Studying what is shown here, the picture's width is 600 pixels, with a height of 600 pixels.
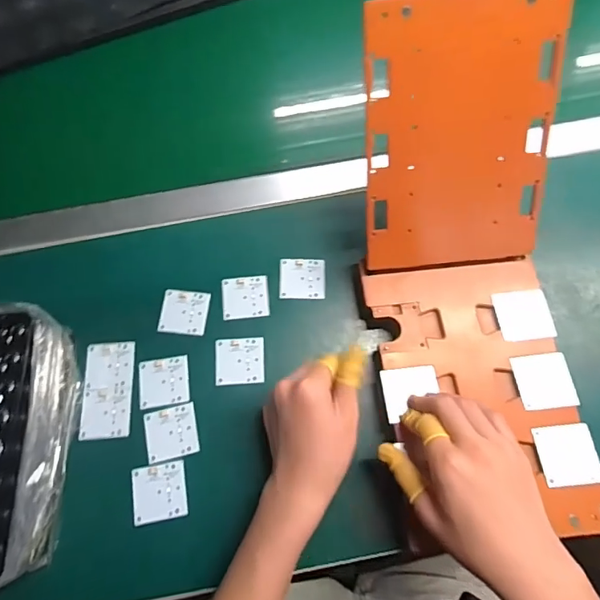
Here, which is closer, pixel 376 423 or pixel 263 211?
pixel 376 423

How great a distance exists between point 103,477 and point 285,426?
0.189m

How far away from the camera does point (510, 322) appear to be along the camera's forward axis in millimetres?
437

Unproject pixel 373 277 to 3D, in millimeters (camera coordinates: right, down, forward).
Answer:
(71, -25, 448)

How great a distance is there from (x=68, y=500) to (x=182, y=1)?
637 millimetres

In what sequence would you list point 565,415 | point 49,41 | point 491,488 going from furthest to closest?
point 49,41 > point 565,415 > point 491,488

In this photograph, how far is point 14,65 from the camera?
1.882 ft

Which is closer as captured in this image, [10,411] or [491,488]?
[491,488]

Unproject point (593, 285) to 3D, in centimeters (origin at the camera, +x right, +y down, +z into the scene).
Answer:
(30.2, -1.9, 48.2)

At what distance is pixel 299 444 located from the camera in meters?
0.367

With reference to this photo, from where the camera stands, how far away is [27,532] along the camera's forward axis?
0.376m

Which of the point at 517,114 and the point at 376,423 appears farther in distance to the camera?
the point at 376,423

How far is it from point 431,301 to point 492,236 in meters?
0.084

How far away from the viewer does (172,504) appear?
0.426 meters

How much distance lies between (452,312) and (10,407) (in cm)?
39.5

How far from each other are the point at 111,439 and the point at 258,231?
28.6 cm

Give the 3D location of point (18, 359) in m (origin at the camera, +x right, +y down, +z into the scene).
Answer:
(-0.238, 0.048, 0.377)

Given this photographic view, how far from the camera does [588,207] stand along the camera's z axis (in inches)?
20.72

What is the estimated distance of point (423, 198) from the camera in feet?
1.341

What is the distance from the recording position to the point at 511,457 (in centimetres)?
34.9

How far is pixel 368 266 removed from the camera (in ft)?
1.440

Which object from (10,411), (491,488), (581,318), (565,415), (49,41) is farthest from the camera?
(49,41)

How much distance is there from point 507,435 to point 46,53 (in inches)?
28.19
